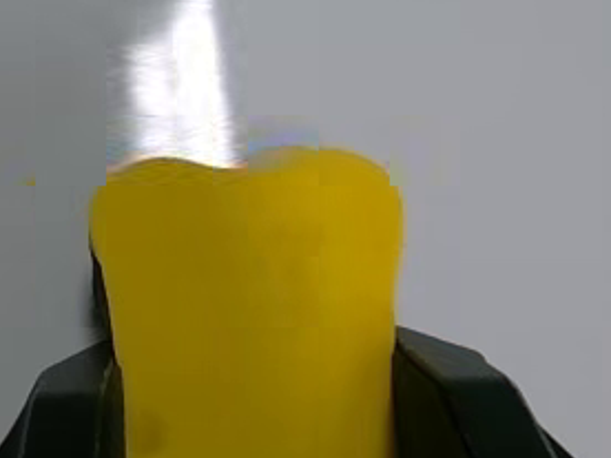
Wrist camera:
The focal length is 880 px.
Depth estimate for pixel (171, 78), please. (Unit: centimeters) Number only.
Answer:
13.0
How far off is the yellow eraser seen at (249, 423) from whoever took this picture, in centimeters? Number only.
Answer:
8.6
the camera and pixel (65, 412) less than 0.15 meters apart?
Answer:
Yes.
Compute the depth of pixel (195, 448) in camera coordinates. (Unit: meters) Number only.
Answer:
0.084
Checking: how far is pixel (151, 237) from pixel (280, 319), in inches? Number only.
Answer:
0.6
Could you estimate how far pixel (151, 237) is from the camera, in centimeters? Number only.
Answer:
9.2
